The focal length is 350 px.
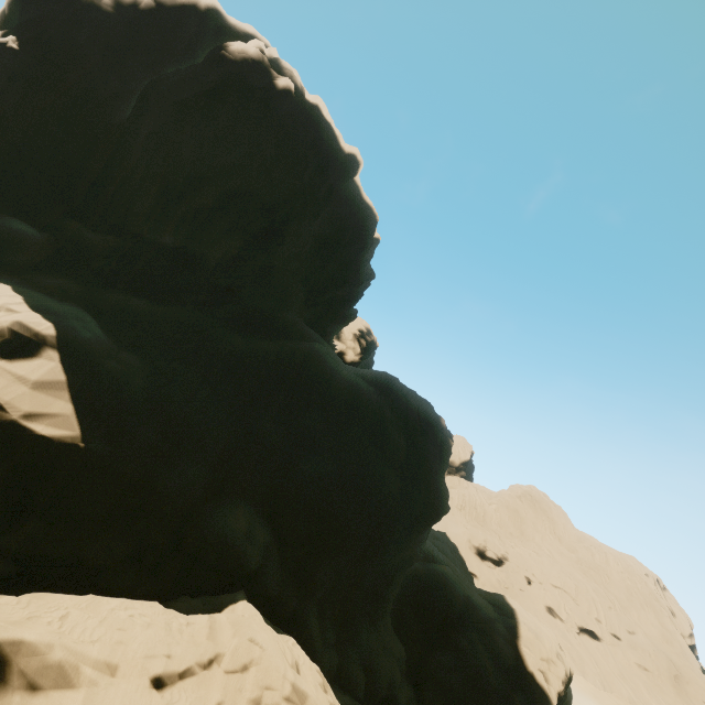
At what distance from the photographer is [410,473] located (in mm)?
27672

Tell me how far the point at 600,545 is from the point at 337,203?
250 feet

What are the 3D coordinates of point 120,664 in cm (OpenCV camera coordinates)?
(-607, 818, 923)

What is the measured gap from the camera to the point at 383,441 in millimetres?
27719

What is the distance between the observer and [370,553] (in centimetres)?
2402

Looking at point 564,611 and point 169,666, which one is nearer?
point 169,666

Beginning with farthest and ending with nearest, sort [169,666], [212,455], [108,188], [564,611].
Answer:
[564,611], [108,188], [212,455], [169,666]

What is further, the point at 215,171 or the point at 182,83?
the point at 215,171

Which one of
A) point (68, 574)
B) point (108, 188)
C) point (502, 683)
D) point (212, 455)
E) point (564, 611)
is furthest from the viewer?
point (564, 611)

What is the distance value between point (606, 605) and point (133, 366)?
74.4 m

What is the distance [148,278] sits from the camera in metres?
24.8

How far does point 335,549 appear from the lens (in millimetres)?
21844

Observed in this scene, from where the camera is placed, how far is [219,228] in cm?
2712

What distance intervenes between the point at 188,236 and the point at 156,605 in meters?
23.6

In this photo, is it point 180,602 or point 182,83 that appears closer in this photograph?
point 180,602

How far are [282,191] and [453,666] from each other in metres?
38.5

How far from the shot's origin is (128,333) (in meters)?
20.6

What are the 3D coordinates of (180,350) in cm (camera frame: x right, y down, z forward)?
(-1118, -11, 2286)

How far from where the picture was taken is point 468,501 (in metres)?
77.3

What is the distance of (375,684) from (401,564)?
23.2 ft

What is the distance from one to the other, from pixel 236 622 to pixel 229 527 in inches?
279

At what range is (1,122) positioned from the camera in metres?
19.9

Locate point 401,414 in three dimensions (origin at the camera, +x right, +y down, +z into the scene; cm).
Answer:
(441, 560, 3173)
